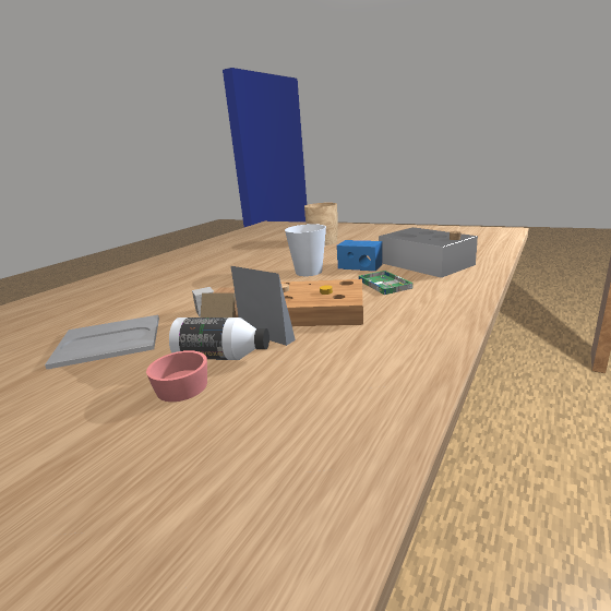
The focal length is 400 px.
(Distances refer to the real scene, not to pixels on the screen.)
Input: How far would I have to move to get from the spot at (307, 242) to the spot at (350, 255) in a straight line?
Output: 4.8 in
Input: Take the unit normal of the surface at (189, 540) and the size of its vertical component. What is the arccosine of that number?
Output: 0°
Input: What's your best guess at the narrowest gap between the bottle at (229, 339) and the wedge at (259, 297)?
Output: 1.1 in
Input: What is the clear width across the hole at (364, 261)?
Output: 1.1 in
